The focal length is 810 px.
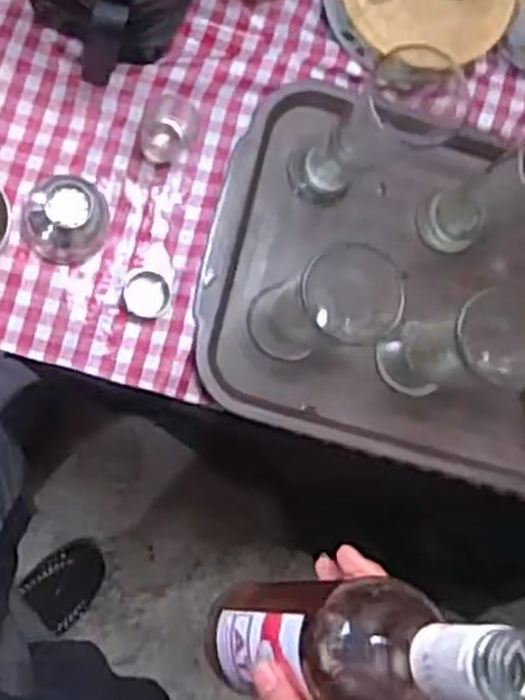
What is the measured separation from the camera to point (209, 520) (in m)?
1.38

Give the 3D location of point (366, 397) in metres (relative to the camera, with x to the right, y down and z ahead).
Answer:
(0.086, 0.041, 0.736)

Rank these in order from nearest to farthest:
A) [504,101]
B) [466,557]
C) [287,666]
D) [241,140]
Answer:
[287,666] → [241,140] → [504,101] → [466,557]

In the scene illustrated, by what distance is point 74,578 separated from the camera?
49.43 inches

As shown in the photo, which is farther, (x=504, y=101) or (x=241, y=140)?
(x=504, y=101)

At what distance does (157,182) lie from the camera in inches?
27.21

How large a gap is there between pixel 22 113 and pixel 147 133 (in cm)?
10.8

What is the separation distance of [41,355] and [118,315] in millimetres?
73

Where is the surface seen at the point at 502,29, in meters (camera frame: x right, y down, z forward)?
(0.202, -0.279, 0.741)

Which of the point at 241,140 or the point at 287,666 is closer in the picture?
the point at 287,666

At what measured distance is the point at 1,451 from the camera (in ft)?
2.48

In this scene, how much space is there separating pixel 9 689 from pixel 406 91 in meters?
0.58

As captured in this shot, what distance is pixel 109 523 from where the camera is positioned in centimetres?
131.7

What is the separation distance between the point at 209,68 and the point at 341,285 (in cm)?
22.2

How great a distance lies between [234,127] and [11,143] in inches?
7.65

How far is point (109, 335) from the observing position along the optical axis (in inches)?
26.48

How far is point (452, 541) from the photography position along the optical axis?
1502 mm

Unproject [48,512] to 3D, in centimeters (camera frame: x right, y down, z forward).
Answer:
(-35.1, 26.4, 128.2)

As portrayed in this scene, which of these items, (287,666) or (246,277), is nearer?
(287,666)

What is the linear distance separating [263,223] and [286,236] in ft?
0.07

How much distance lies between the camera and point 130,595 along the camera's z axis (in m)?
1.31

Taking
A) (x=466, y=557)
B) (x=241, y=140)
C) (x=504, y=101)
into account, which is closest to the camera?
(x=241, y=140)

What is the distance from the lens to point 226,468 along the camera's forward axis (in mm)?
1397
